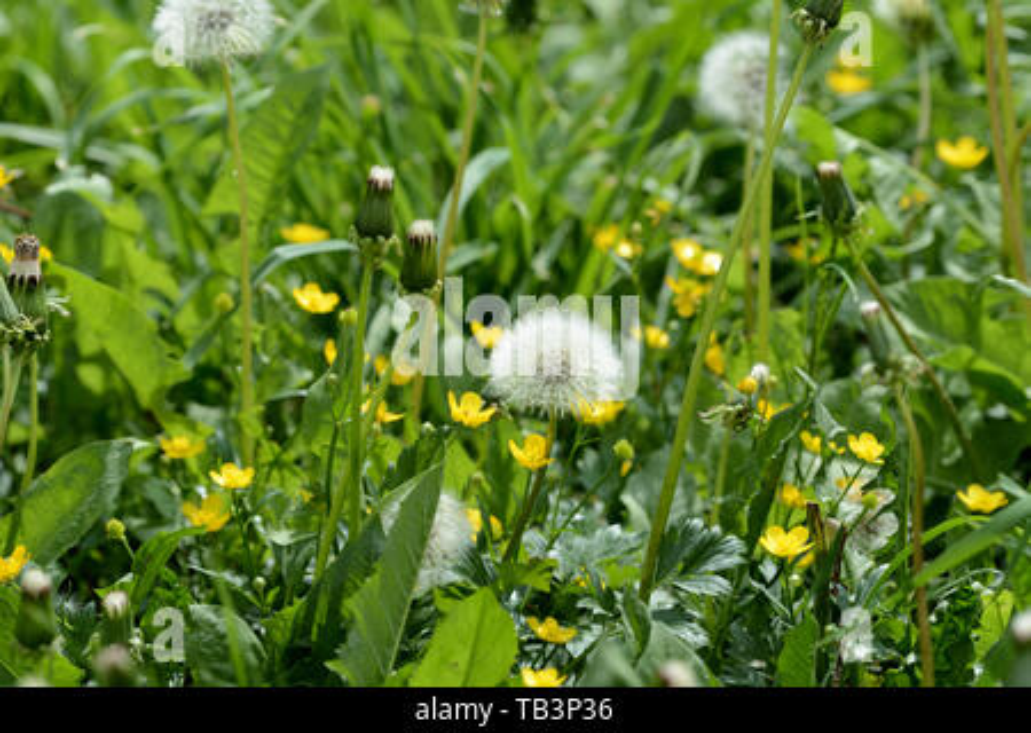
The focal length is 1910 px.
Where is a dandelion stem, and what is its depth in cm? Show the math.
Position in the image: (709, 328)
Endpoints: (640, 594), (809, 44)
Apparent span = sqrt((809 - 640)**2 + (594 - 44)**2) = 575 px
Real span ~ 19.0 cm
Depth = focal length * real span / apparent span = 1910 * 19.0 / 575 = 63.1 cm
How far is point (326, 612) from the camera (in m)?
0.62
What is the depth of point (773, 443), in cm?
67.4
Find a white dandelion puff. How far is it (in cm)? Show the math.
Position in the image: (555, 363)
Endpoints: (491, 365), (622, 363)
Apparent span = sqrt((622 - 491)**2 + (365 - 363)**2) = 131 px
Real span ~ 4.7 cm
Depth = focal length * real span / apparent span = 1910 * 4.7 / 131 = 68.5 cm
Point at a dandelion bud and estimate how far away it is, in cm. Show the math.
Position in the image: (35, 610)
Endpoints: (35, 569), (35, 647)
Apparent span = 647 - 569 = 78 px
Real span ~ 2.3 cm
Depth = focal length * real span / apparent span = 1910 * 2.3 / 78 = 56.3 cm
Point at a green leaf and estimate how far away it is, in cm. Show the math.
Position in the image: (390, 587)
Endpoints: (356, 683), (438, 463)
Apparent span = sqrt((438 - 356)**2 + (683 - 463)**2) = 235 px
Real span ~ 7.4 cm
Depth = focal length * real span / apparent span = 1910 * 7.4 / 235 = 60.1 cm
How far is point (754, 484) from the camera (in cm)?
67.2
